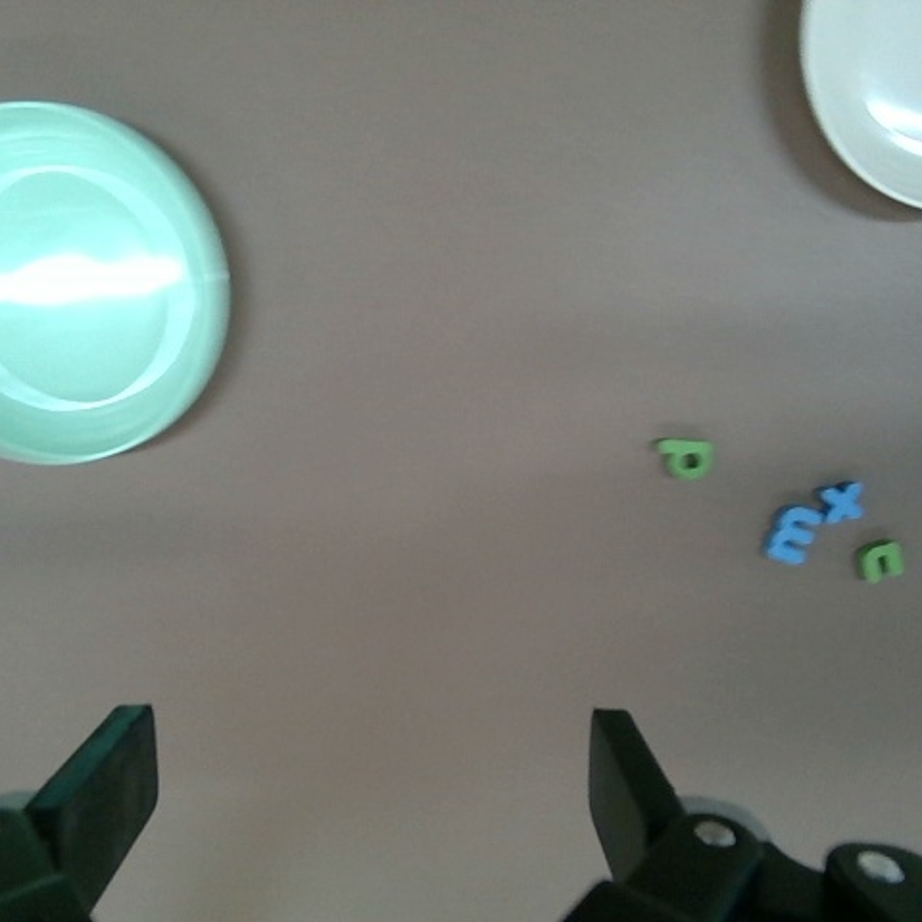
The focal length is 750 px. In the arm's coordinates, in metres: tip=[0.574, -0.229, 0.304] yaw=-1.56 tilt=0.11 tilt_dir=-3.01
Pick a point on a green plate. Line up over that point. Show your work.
Green plate: pixel (41, 283)
Going straight down, the gripper lands at: (395, 472)
Offset right in the picture ≈ -0.208 m
Offset up in the picture ≈ 0.120 m
Picture right, in the arm's axes = (cos(yaw), sin(yaw)) = (cos(-1.56), sin(-1.56)) = (0.011, -1.000)
Picture up, in the arm's axes = (-sin(yaw), cos(yaw)) = (1.000, 0.011)
Move = offset right × picture right + offset up × picture up = -0.208 × (0.011, -1.000) + 0.120 × (1.000, 0.011) = (0.118, 0.209) m
Target = tip + move = (0.574, -0.229) + (0.118, 0.209) = (0.692, -0.020) m
Length of the move = √(0.118² + 0.209²) = 0.240 m
Lined up already (within 0.02 m)? 0.240 ≥ 0.02, so no
